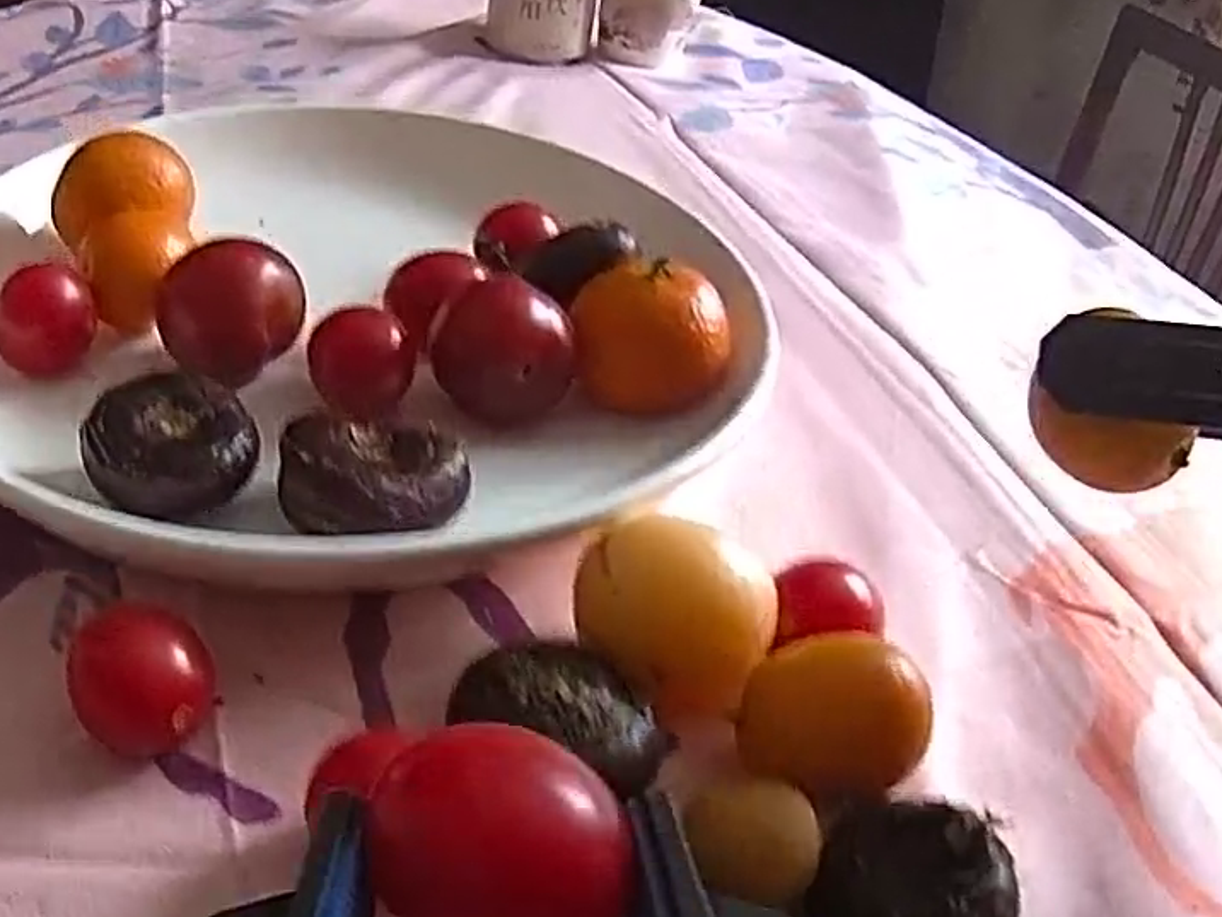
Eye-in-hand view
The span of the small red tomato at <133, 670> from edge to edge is 3.0 cm.
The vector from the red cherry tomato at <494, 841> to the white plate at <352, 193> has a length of 32.4 cm.
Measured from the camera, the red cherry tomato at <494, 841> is 10.7 cm away.
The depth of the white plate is 37.8 cm.
